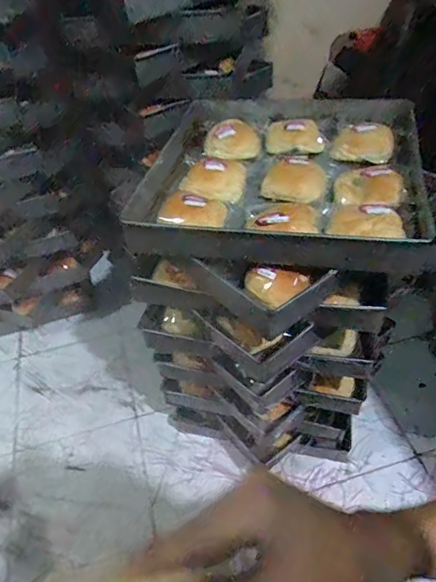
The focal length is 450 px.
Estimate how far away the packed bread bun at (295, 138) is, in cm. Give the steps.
Edges: (265, 139), (325, 139)
Actual span ≈ 11.1 cm
Apparent span = 325 - 265 = 60 px
Distance = focal length · actual span / apparent span = 450 · 11.1 / 60 = 83.2 cm
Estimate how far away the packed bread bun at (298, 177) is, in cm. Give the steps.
Edges: (262, 181), (328, 181)
Actual span ≈ 10.7 cm
Apparent span = 328 - 262 = 66 px
Distance = focal length · actual span / apparent span = 450 · 10.7 / 66 = 73.0 cm
